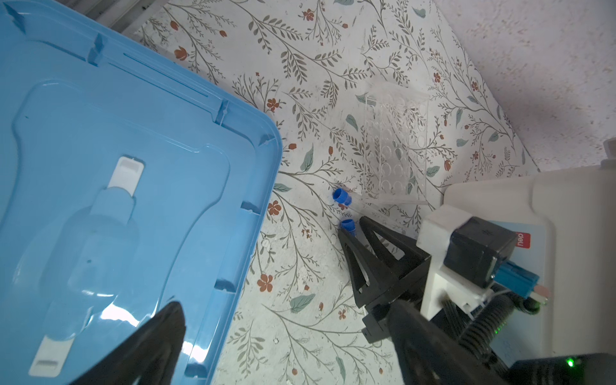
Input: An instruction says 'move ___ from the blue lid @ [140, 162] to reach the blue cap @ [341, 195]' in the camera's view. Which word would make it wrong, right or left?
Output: left
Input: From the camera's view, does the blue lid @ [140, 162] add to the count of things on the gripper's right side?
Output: no
